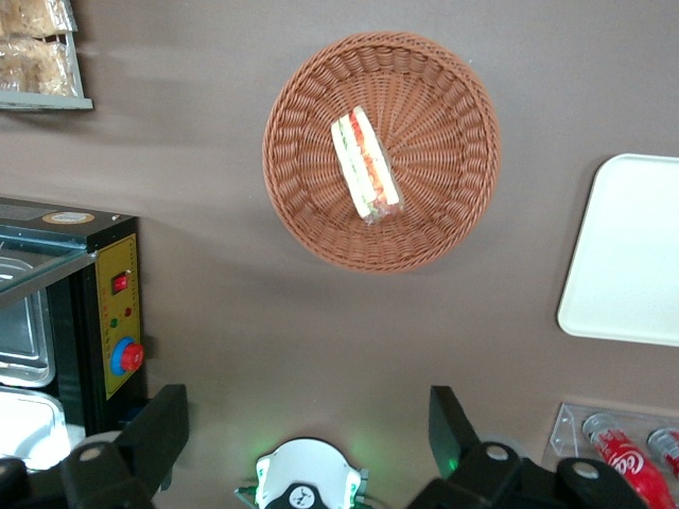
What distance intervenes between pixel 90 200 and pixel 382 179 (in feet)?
1.48

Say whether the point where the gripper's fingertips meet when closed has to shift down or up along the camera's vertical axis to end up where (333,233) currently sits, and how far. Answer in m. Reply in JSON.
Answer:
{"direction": "up", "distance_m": 0.089}

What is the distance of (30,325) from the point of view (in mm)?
522

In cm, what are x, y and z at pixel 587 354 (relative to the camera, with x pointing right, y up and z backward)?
(37.8, -14.6, -63.1)

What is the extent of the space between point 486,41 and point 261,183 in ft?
1.13

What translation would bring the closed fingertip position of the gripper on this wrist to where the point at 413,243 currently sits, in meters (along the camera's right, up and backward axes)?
(0.109, 0.075, -0.402)

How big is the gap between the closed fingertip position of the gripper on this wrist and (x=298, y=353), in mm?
522

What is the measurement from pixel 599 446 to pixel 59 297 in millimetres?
795

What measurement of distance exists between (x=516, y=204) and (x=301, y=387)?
1.453 ft

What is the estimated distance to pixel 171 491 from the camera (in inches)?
31.23

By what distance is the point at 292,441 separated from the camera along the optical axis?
28.00 inches

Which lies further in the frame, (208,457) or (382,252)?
(208,457)

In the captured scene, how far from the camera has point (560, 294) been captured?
1.980ft

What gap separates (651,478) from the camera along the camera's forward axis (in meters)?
0.57

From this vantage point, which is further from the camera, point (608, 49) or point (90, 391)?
point (90, 391)

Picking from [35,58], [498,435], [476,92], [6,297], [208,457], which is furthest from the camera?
[208,457]

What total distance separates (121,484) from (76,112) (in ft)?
2.10

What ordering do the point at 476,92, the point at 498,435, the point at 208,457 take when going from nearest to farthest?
the point at 476,92 → the point at 498,435 → the point at 208,457

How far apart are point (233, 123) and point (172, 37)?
5.13 inches

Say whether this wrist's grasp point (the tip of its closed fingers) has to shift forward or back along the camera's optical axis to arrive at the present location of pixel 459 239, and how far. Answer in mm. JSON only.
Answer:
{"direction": "forward", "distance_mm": 365}

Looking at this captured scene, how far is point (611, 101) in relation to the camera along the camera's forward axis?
517 mm

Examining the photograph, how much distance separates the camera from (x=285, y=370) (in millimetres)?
685

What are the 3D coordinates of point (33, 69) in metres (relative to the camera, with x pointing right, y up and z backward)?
(-0.405, 0.250, -0.537)

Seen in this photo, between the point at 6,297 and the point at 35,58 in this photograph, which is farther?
the point at 35,58

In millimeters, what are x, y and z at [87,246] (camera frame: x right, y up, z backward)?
(-316, 17, -508)

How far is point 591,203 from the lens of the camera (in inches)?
21.85

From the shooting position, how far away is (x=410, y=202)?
0.57 m
